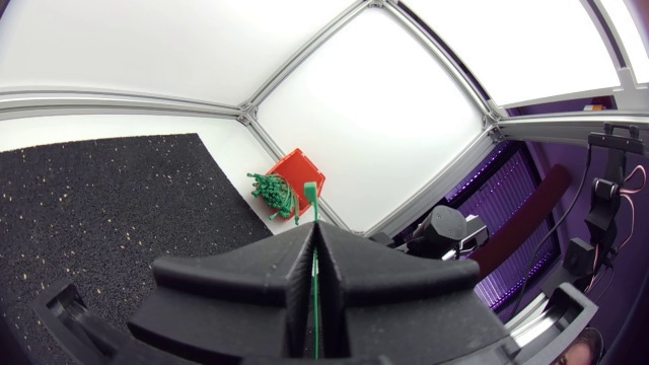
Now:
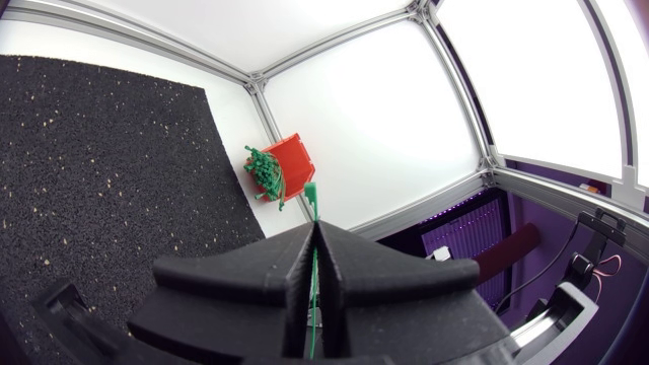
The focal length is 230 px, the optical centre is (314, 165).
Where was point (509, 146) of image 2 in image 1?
[506, 95]
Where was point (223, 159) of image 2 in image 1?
[231, 191]
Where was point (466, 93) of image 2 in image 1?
[449, 59]
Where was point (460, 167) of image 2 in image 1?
[466, 132]
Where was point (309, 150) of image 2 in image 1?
[315, 161]
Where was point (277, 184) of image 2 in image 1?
[288, 200]
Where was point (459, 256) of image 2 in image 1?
[497, 218]
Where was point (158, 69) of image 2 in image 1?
[149, 127]
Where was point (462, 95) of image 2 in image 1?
[446, 62]
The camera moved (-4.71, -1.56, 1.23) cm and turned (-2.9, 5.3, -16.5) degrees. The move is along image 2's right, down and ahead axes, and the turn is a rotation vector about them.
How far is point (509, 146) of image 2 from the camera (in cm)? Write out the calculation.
Same point in image 1: (506, 95)
Lens distortion: too large to triangulate
Depth by eye ≈ 58.7 cm
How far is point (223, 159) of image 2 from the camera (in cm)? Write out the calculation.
Same point in image 1: (231, 191)
Lens distortion: small
Without the rotation = (231, 191) rotated by (2.9, -5.3, 16.5) degrees = (204, 152)
Parallax in x = 204 - 223 = -19 px
Pixels from centre = 204 - 314 = -110 px
Depth = (focal length × move right - pixels from centre × move ahead) / parallax = (230 × (-4.71) - (-110) × 1.23) / (-19) = (-1083.3 - (-135.3)) / (-19) = -948 / (-19) = 49.9 cm
